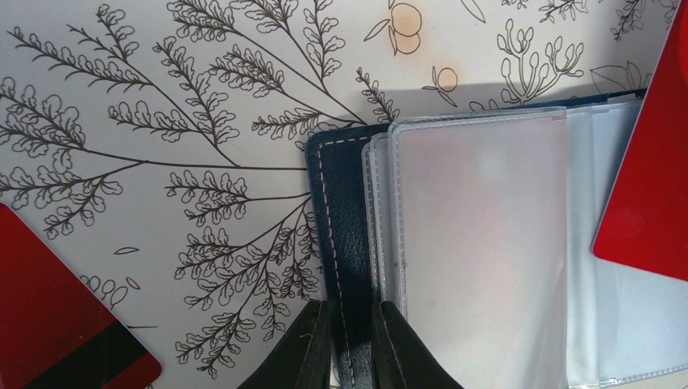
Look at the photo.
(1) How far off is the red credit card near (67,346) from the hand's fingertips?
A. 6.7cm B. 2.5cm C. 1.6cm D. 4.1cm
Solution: A
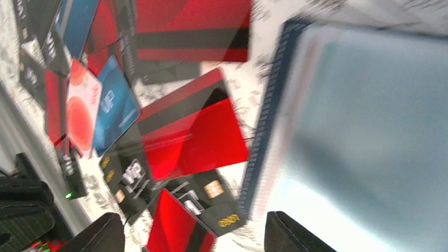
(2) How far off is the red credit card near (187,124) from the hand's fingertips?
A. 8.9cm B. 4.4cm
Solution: A
